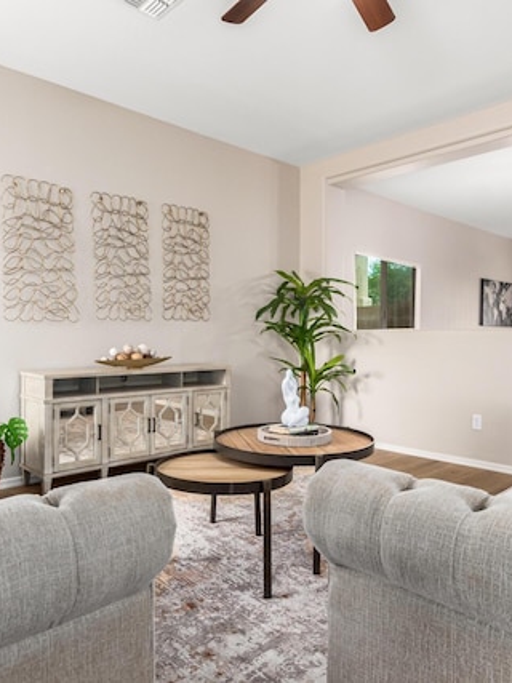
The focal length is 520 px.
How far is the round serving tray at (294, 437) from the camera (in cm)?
272.8
